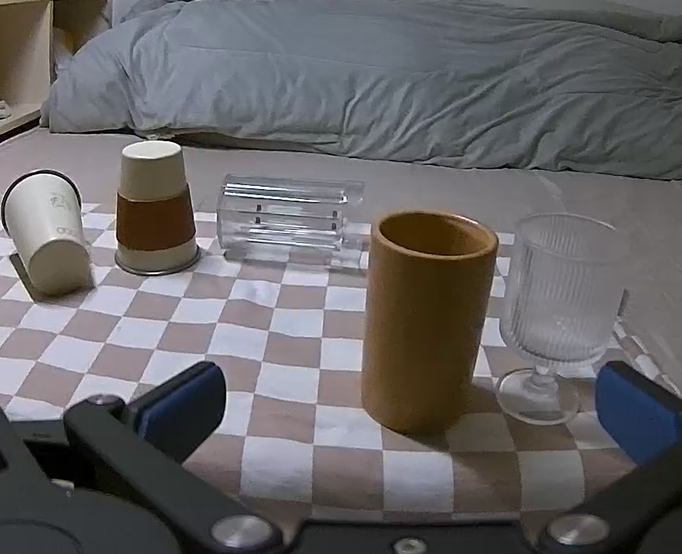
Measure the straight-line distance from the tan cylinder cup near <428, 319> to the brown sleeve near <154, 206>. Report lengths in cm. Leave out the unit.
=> 28.6
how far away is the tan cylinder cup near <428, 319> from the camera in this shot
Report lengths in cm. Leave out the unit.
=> 30.3
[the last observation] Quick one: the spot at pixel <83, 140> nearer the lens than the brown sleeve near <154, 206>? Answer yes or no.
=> no
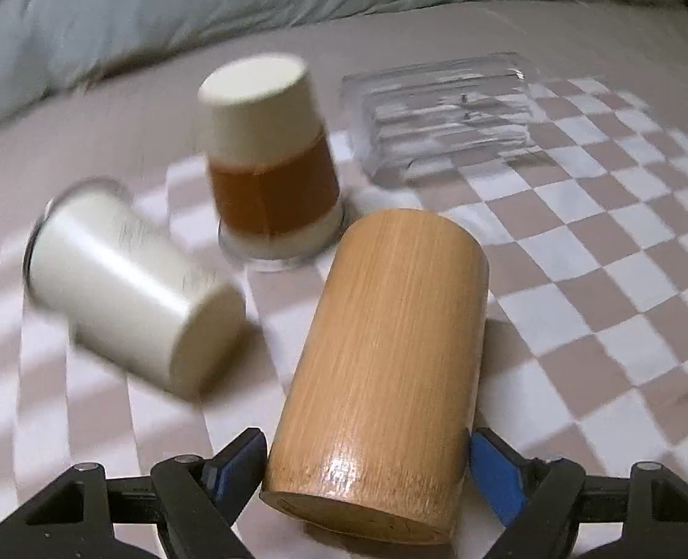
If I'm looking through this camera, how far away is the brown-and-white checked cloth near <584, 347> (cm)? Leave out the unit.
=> 21.6
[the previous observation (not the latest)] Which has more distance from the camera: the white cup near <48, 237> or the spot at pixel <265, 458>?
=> white cup near <48, 237>
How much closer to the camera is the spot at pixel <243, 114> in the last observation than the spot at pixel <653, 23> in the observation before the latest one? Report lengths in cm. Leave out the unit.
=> 109.0
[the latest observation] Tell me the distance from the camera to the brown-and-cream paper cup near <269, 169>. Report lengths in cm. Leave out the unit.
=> 22.7
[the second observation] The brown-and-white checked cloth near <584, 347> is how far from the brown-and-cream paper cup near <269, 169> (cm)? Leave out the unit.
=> 18.7
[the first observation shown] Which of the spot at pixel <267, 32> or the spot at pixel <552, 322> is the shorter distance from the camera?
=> spot at pixel <552, 322>
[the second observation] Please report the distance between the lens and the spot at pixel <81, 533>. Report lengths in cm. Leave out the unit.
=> 6.0
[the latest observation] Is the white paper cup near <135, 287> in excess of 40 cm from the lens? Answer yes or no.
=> no
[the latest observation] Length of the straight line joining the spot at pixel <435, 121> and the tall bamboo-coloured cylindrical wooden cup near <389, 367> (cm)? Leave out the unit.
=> 21.5
